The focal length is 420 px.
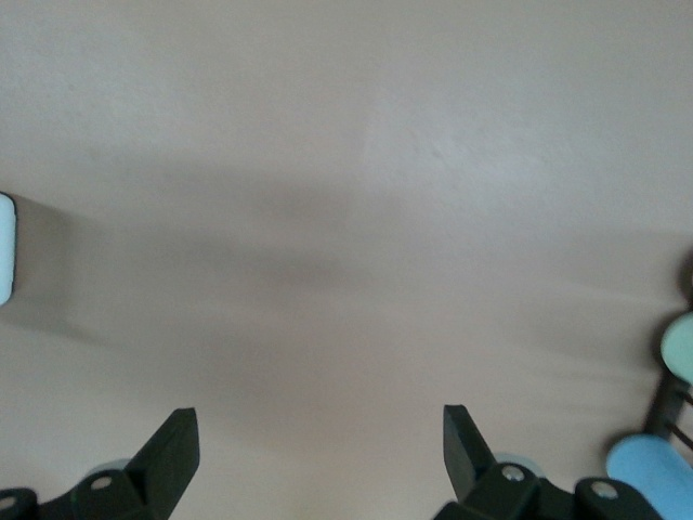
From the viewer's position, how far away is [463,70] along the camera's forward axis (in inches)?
16.76

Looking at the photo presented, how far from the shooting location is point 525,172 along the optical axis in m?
0.44

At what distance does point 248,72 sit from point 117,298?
31.1 centimetres

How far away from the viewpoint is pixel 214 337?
0.51 meters

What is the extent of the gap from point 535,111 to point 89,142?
1.610 feet

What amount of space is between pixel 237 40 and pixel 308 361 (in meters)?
0.37

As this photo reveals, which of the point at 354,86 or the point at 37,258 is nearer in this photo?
the point at 354,86

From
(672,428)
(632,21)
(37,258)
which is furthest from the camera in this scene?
(37,258)

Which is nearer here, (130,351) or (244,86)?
(244,86)

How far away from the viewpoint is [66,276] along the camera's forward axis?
511 millimetres

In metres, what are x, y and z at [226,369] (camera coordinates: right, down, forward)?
(-0.151, 0.134, 0.518)

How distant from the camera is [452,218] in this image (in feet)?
1.50

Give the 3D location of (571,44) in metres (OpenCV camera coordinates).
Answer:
(0.221, -0.215, 0.412)

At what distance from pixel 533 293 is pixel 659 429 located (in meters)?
0.22

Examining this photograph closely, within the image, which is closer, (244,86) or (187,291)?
(244,86)

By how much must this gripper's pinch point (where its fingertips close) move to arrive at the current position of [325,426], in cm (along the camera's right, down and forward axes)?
(-1.9, 14.6, 35.8)

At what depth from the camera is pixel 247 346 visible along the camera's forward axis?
509 millimetres

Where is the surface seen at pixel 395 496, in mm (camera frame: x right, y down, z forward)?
(60, 302, 535)

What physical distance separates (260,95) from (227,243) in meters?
0.17

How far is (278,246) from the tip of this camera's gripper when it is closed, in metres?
0.33

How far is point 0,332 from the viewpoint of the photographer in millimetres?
535

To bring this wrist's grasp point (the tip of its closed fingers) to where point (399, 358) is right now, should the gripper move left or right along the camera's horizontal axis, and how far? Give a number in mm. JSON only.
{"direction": "right", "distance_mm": 70}

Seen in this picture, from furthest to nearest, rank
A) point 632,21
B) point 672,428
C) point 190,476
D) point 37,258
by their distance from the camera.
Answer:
1. point 37,258
2. point 672,428
3. point 632,21
4. point 190,476

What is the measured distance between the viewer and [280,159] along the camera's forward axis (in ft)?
1.51

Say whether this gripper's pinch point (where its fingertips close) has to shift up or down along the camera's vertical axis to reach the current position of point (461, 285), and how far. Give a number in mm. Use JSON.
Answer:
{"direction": "up", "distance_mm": 33}

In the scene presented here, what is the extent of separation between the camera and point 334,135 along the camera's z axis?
0.45 metres

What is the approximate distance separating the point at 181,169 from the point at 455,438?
1.435ft
